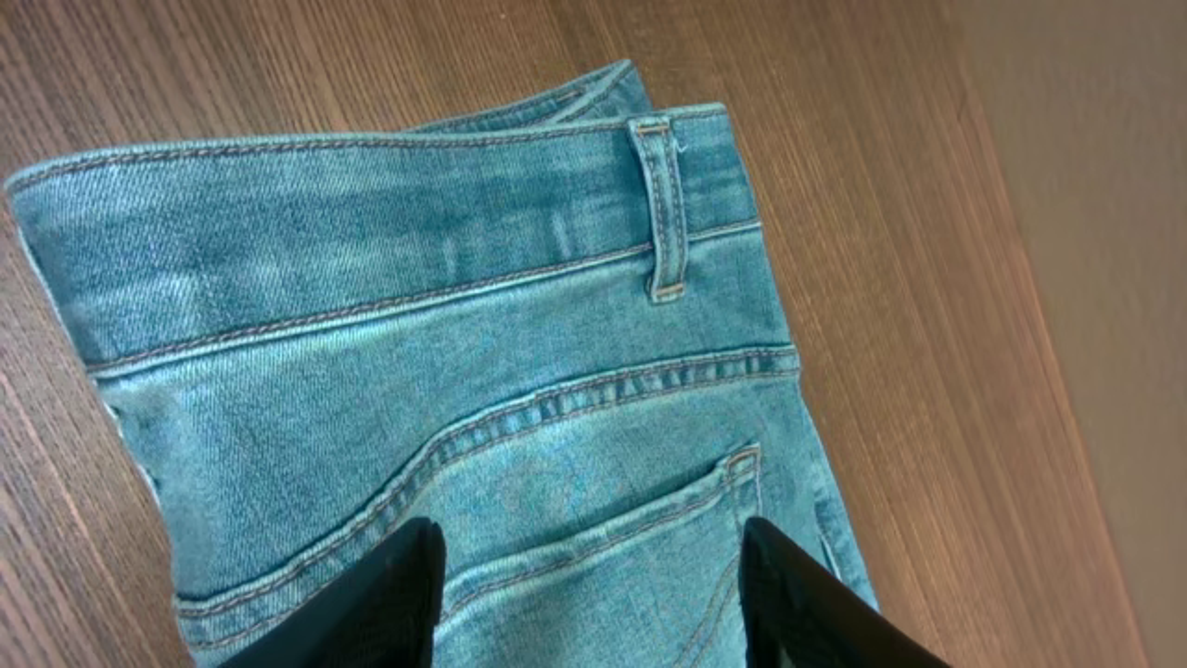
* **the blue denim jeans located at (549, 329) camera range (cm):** 20.2
